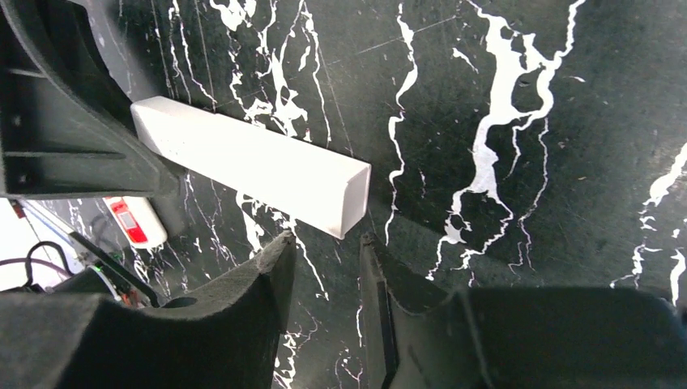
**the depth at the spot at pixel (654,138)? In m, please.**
0.101 m

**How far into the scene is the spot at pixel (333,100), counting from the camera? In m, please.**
0.157 m

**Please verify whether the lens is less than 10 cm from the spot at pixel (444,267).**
No

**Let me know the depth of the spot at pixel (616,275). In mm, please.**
124 mm

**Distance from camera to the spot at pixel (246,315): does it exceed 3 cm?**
Yes

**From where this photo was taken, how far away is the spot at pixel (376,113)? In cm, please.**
14.8 cm

